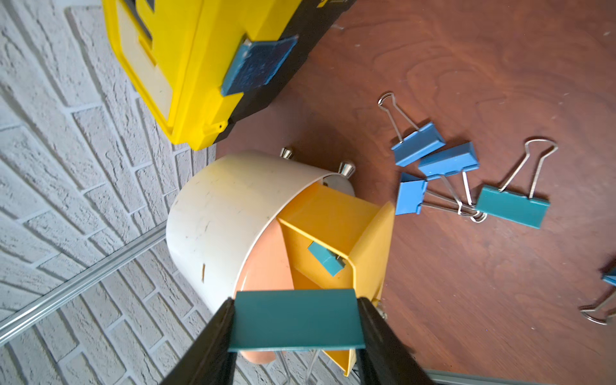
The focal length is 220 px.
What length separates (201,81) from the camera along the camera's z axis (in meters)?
0.18

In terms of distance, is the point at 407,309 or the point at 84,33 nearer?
the point at 84,33

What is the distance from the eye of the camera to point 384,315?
0.44 m

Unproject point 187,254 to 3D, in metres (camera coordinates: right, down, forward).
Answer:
(-0.132, 0.072, 0.256)

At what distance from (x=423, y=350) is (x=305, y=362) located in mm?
389

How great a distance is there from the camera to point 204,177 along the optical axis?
29.3 centimetres

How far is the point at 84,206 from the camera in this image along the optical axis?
18.52 inches

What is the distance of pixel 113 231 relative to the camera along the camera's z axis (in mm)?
592

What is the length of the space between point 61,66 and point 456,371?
0.78 m

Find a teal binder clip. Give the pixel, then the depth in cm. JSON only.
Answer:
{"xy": [294, 321], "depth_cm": 8.0}

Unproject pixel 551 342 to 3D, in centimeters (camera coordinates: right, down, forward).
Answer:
(31.7, 17.9, 27.1)

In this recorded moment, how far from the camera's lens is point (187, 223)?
26.4 centimetres

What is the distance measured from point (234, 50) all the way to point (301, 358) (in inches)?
30.93

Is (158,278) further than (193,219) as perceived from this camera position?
Yes

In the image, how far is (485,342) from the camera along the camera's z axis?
0.33 metres

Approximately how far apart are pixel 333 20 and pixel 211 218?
25.0 centimetres

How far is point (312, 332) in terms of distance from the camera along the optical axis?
0.258ft
